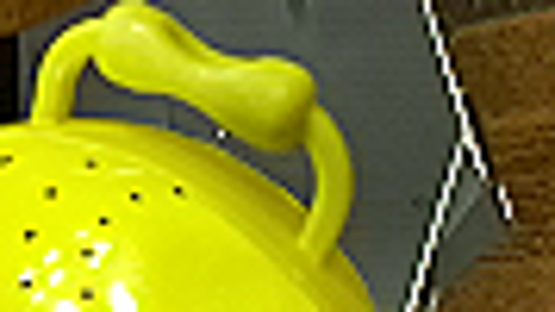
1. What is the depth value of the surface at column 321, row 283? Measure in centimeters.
about 12.5 cm
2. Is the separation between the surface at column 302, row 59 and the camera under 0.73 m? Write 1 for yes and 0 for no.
1
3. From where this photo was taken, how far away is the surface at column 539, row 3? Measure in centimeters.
about 67.5 cm
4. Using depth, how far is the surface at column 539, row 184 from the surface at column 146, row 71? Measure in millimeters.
about 640 mm
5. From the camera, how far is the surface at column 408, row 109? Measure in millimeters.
about 408 mm
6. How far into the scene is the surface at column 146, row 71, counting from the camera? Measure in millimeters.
about 114 mm
